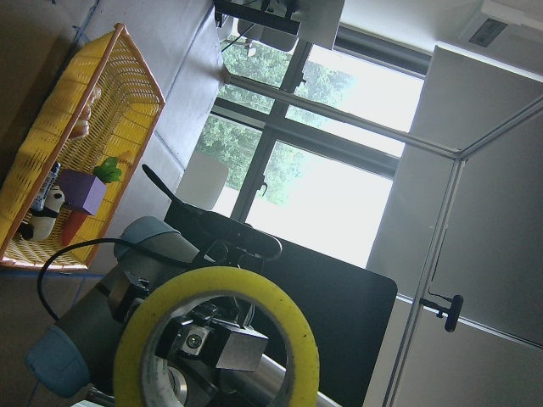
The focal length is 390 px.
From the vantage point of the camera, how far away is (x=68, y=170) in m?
0.687

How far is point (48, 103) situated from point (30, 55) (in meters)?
0.074

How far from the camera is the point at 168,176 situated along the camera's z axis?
1.267m

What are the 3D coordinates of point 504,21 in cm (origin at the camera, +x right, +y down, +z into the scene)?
(136.9, -108.7, 231.0)

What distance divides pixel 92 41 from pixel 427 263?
117.7 cm

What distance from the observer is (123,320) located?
0.889 ft

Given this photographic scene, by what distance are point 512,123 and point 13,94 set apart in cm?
122.3

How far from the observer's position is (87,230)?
0.796 meters

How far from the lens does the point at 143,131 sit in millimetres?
853

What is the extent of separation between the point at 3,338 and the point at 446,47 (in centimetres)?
303.0

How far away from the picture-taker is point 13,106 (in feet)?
1.781

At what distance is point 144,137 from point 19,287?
37.3 cm

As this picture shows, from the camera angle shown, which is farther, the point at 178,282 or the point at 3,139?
the point at 3,139

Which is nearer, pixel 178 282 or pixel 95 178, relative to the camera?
pixel 178 282

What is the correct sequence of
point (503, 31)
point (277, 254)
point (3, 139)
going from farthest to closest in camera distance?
point (503, 31)
point (3, 139)
point (277, 254)

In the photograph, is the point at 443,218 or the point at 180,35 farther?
the point at 443,218

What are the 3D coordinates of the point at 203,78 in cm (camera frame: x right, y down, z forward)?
(-22.0, -40.9, 126.7)

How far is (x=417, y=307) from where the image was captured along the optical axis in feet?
4.367

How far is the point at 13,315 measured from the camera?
0.705 meters

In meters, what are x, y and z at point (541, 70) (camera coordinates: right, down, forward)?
(1.829, -0.917, 2.658)

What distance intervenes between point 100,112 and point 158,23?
0.858 feet

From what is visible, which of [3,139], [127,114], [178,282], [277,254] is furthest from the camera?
[127,114]

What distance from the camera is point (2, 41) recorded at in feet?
1.604
